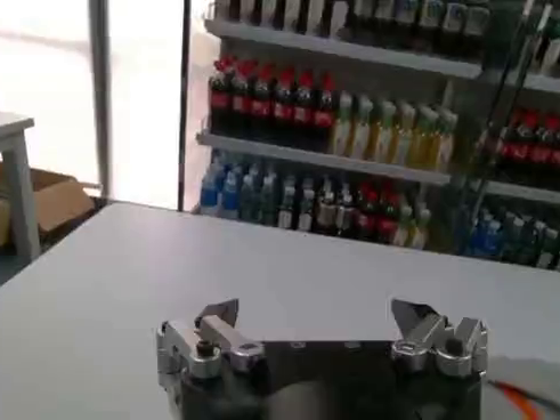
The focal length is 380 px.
> the depth at the surface at (490, 146)? Answer in centimeters. Number only.
113.7
> Ranking the surface at (220, 220) and the surface at (147, 329) by distance from the camera, which comes out farther?
surface at (220, 220)
> I need to know if the surface at (29, 333) is closer than 10 cm to the camera.
No
> distance camera the surface at (53, 122)
Answer in centimeters. Number only.
204.5
> How far is the surface at (161, 196) from where the picture was taken? Answer in centimeters. Number only.
212.7
> How much distance separates the camera from the surface at (342, 306)? Answer in centimeters. Number only.
43.3
> How far is the surface at (53, 122) away from the surface at (342, 306)? Answer in centimeters. Number only.
213.7
